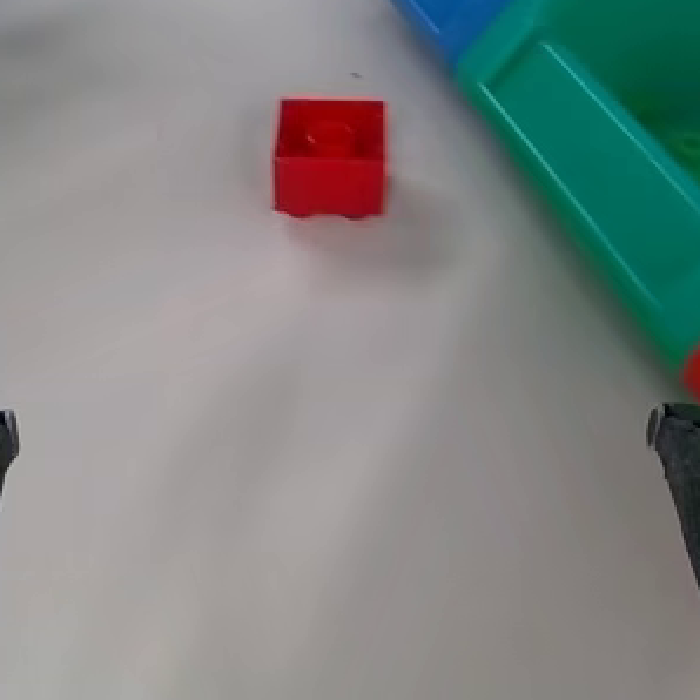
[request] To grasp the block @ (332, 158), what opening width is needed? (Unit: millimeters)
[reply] 33 mm.
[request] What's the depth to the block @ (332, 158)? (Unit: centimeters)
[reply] 26.4 cm.
